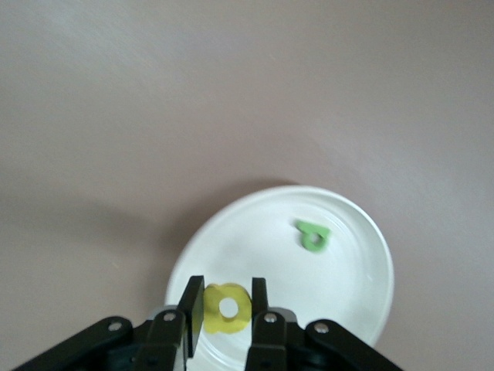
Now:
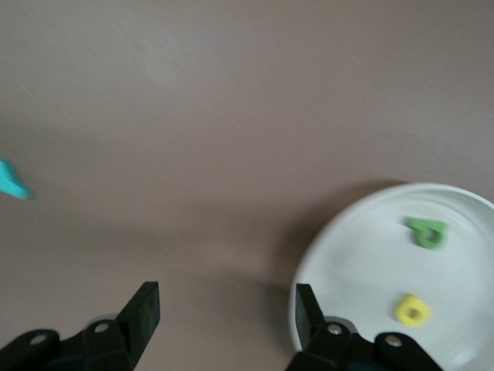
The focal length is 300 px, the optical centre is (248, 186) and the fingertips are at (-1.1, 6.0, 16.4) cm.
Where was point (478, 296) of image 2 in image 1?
[350, 301]
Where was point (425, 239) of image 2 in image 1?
[310, 242]
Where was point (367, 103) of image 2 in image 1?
[277, 103]
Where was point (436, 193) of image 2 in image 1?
[326, 199]
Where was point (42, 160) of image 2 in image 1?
out of view
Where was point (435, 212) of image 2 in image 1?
[323, 217]
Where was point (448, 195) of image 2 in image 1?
[336, 204]
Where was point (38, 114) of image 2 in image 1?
out of view
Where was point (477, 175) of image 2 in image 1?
[364, 191]
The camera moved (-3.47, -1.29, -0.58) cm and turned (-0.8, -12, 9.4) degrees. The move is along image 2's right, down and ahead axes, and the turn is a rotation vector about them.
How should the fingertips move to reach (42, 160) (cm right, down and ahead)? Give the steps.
In image 1: out of view, so can't triangulate
Depth by eye ≈ 23.1 cm
Right of the camera ≈ -16.1 cm
Down from the camera ≈ -2.1 cm
Offset = (right, down, depth) - fingertips = (-16.1, -2.1, 23.1) - (-1.1, 6.0, 16.4) = (-15.0, -8.1, 6.7) cm
Would the fingertips close on that exact spot? no
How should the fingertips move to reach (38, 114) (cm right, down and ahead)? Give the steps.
In image 1: out of view, so can't triangulate
Depth by eye ≈ 22.5 cm
Right of the camera ≈ -16.0 cm
Down from the camera ≈ -5.5 cm
Offset = (right, down, depth) - fingertips = (-16.0, -5.5, 22.5) - (-1.1, 6.0, 16.4) = (-14.9, -11.5, 6.1) cm
Would the fingertips close on that exact spot? no
